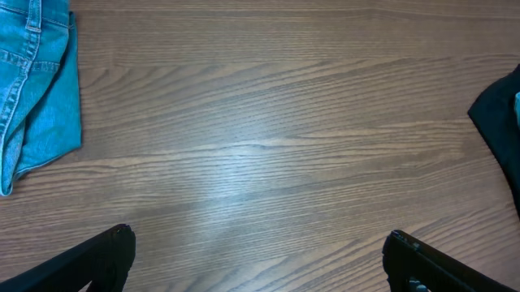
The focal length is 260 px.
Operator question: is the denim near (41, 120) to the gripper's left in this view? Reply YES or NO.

YES

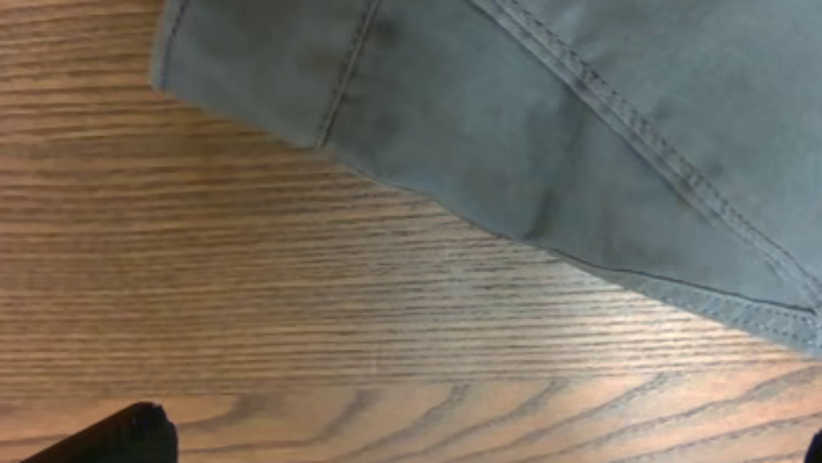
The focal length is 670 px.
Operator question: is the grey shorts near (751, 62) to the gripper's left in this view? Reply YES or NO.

NO

